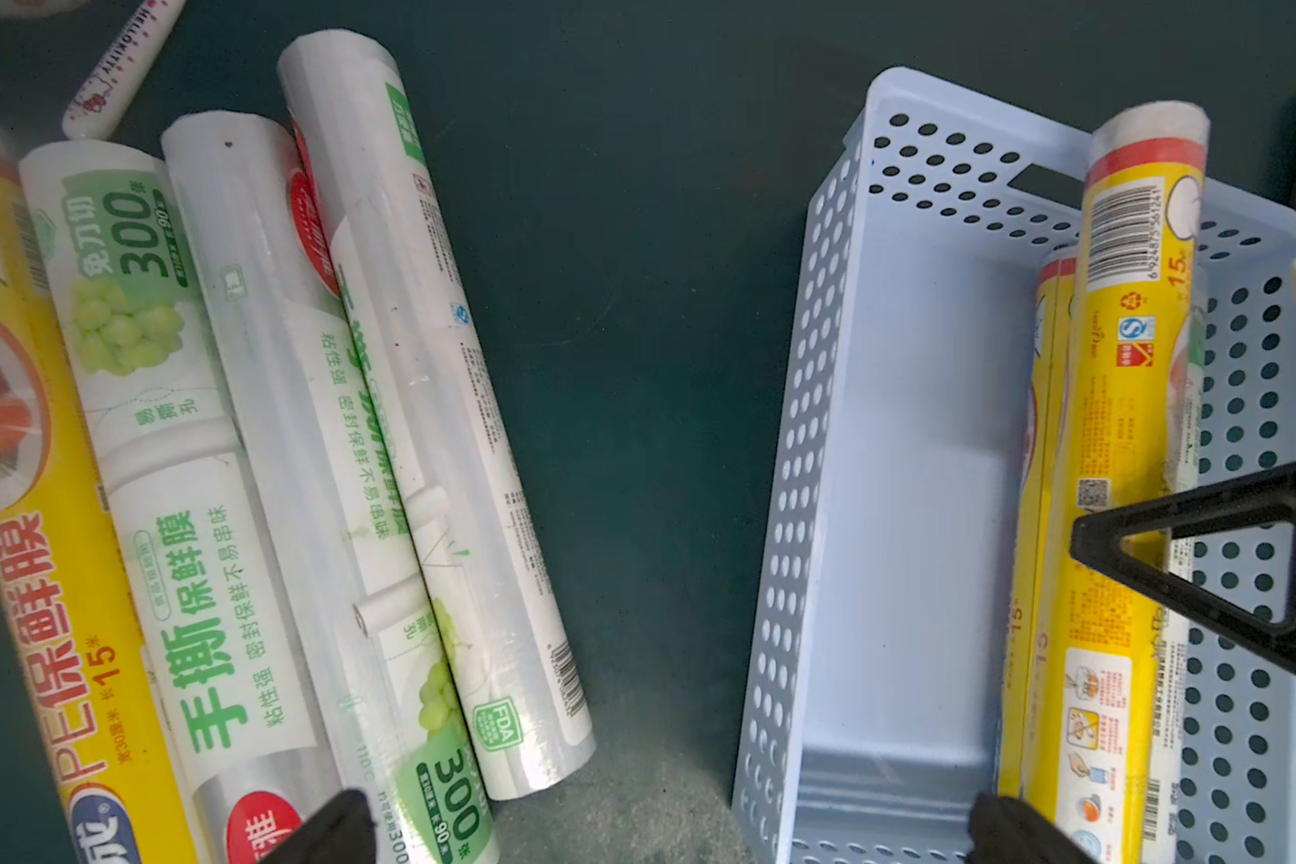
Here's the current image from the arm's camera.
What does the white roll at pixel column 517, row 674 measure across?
Roughly 5 centimeters

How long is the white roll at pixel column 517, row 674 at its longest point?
Roughly 30 centimeters

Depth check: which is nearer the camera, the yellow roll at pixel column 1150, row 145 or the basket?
The yellow roll

